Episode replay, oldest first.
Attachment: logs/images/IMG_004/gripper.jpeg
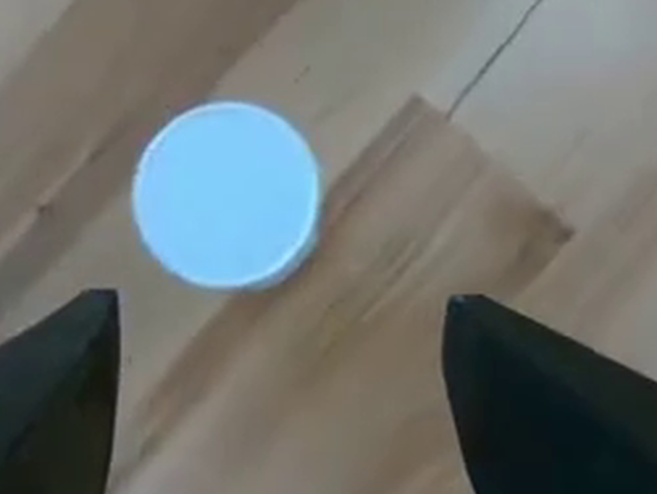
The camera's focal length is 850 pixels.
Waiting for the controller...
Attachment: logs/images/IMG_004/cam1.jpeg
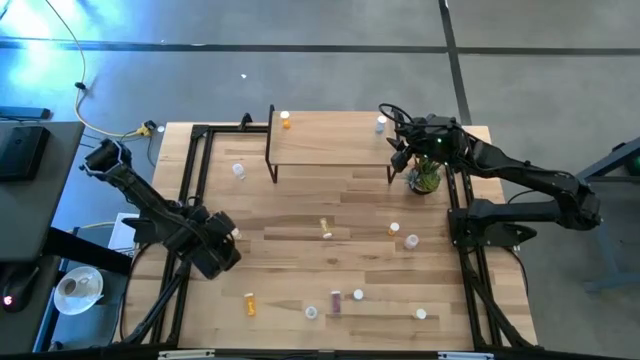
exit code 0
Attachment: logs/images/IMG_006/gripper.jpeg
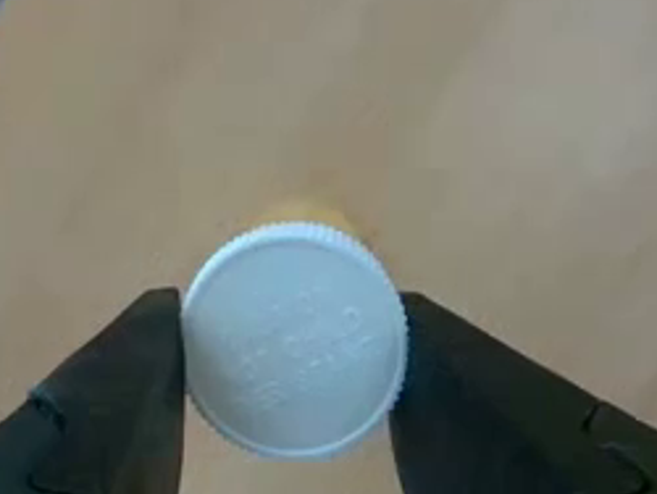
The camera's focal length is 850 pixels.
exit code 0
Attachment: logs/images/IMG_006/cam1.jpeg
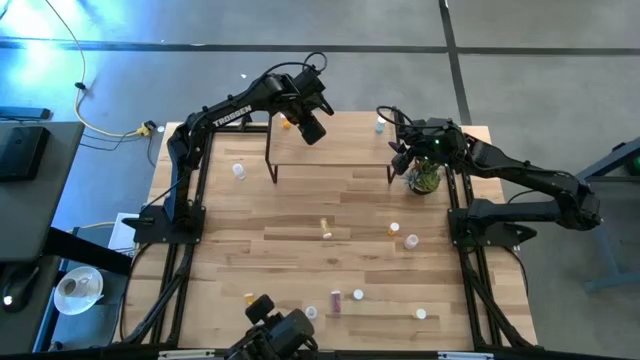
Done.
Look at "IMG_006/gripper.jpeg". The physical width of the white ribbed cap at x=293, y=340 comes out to 1.0 inches.
